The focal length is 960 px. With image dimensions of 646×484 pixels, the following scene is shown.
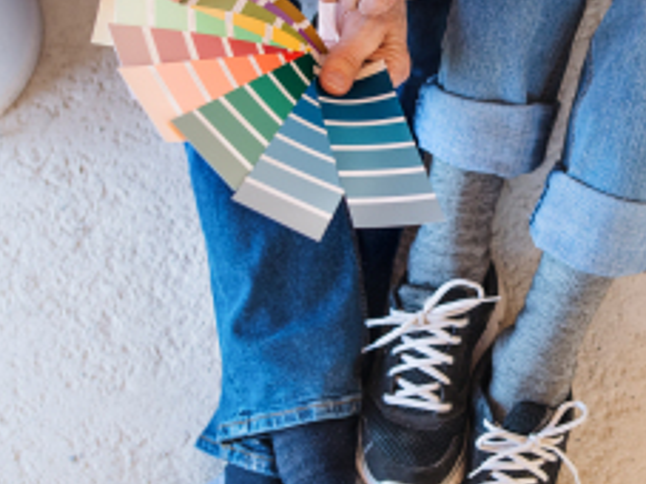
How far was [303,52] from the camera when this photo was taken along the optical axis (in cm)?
71

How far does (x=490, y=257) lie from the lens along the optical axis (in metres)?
0.89

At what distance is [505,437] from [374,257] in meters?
0.21

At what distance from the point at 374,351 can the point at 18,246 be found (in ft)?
1.33

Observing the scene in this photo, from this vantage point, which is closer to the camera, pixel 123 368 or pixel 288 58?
pixel 288 58

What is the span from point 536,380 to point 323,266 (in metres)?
0.21

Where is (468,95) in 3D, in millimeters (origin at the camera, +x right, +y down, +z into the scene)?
(114, -114, 735)

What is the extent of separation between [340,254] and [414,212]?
7.4 inches

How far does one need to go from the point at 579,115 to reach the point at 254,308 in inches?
12.5

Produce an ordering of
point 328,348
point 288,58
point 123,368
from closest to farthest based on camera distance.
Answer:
point 288,58, point 328,348, point 123,368

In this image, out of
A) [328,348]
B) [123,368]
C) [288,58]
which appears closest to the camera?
[288,58]

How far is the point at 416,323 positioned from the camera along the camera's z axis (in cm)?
84

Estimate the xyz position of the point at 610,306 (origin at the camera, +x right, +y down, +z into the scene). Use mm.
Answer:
(295, 66, 950)

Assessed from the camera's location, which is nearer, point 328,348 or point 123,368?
point 328,348

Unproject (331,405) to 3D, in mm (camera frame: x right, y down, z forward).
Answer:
(11, 143, 854)

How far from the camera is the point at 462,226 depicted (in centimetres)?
81

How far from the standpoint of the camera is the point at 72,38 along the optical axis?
111 cm

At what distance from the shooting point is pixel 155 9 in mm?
658

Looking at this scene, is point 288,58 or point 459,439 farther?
point 459,439

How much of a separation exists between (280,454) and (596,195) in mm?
369

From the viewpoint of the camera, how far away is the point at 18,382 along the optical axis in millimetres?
1027

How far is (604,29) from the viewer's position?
71 cm

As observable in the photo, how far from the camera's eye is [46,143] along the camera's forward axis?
1.08 meters
